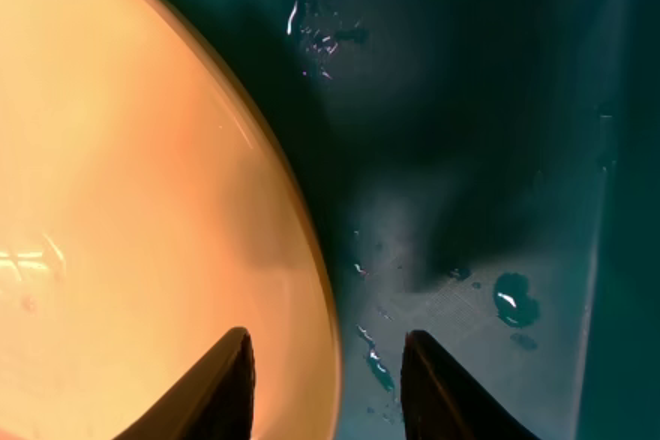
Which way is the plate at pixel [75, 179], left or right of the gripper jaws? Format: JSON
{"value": "left"}

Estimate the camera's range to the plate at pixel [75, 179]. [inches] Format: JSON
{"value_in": 4.5}

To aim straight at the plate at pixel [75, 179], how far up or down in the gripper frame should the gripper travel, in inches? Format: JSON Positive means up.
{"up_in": 0.9}

